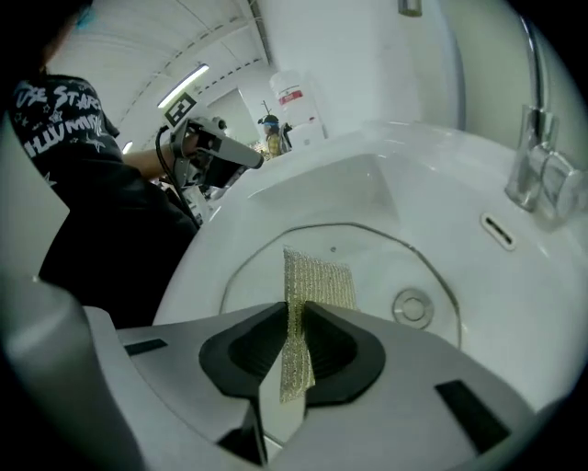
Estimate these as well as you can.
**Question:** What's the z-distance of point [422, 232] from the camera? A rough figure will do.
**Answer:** approximately 20 centimeters

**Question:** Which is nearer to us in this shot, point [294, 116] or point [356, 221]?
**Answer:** point [356, 221]

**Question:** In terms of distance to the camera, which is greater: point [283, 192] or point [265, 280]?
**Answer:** point [283, 192]

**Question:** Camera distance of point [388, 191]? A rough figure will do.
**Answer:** approximately 27 centimeters

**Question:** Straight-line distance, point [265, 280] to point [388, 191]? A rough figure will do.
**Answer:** approximately 32 centimeters

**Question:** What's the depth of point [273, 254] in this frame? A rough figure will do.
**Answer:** approximately 31 centimeters

